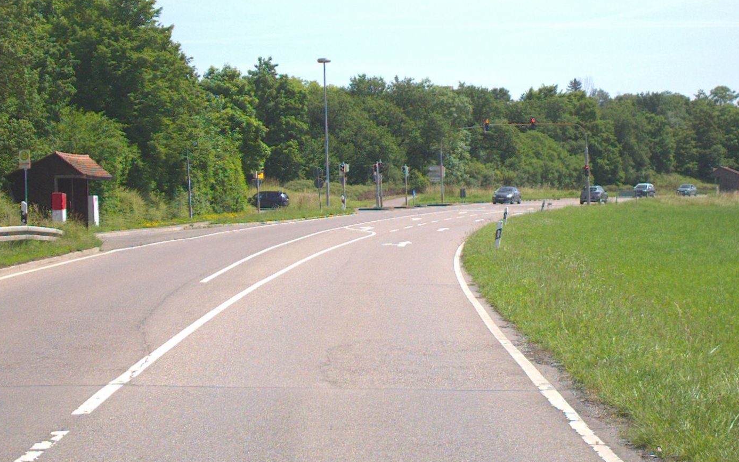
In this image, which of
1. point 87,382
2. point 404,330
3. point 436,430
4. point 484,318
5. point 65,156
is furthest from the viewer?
point 65,156

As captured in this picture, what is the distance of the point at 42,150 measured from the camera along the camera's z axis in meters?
65.6

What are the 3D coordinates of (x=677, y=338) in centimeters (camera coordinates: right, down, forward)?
(284, 99, 1695)

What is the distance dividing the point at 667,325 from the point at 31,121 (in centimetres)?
5271

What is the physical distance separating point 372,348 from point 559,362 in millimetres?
2100

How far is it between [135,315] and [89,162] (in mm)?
47429

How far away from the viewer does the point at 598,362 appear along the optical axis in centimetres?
1565

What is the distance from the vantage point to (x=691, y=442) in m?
10.8

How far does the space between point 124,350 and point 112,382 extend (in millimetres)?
3000

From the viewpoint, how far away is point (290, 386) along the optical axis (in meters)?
14.4

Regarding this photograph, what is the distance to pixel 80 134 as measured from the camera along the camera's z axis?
3128 inches

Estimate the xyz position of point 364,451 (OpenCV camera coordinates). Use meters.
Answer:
(-0.03, 1.29, 10.75)

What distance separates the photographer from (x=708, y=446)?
10360 millimetres

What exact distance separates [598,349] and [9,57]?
5530 cm

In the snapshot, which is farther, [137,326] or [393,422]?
[137,326]

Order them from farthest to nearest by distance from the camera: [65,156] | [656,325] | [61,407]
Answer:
[65,156]
[656,325]
[61,407]

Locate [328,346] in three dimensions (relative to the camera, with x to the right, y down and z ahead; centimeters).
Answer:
(-41, 116, 1840)

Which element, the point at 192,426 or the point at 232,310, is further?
the point at 232,310

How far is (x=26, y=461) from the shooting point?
33.6ft

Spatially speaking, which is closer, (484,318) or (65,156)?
(484,318)

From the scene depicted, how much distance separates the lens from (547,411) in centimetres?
1300

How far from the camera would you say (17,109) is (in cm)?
6856

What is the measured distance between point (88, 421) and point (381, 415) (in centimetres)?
201
